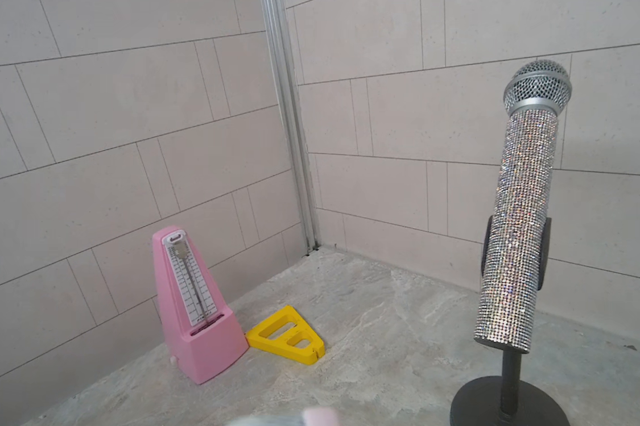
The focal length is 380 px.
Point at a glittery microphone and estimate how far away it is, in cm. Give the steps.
Position in the image: (537, 91)
Edges: (496, 346), (543, 60)
Apparent size = sqrt((543 - 496)^2 + (346 - 60)^2) = 290 px
Actual size: about 21.8 cm
Distance = focal length * actual size / apparent size = 380 * 21.8 / 290 = 28.6 cm
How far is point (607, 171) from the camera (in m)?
0.44
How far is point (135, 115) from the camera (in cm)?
63.4
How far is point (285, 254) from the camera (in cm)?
88.2
